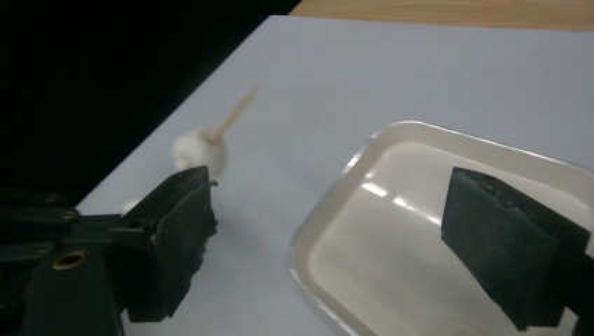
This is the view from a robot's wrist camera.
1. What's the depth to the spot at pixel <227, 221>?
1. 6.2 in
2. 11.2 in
2. 11.2 in
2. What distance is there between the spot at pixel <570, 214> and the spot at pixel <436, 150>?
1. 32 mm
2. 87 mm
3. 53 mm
2. 87 mm
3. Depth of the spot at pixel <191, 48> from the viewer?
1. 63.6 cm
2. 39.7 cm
1. 63.6 cm
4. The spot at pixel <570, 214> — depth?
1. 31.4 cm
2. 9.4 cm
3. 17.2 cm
3. 17.2 cm
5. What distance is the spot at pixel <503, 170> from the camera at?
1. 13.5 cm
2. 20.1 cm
2. 20.1 cm
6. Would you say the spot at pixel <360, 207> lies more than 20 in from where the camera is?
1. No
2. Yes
1. No
